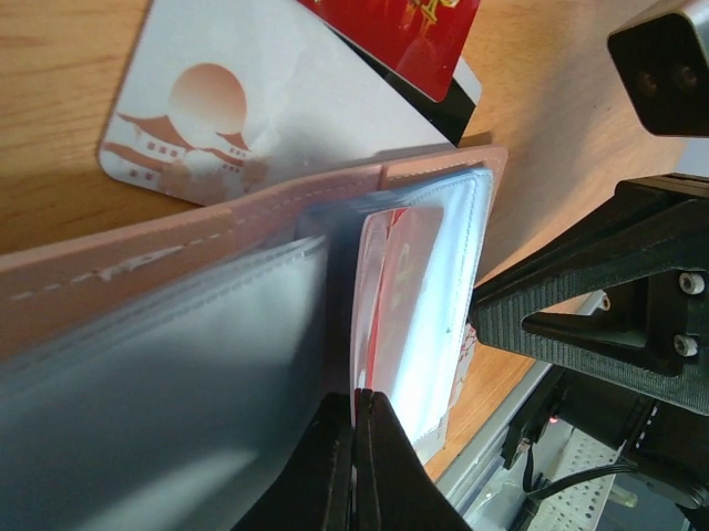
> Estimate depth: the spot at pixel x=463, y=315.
About 14.7 cm.
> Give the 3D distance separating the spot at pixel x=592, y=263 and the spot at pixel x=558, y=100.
About 7.0 cm.
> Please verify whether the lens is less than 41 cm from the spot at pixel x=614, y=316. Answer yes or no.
Yes.
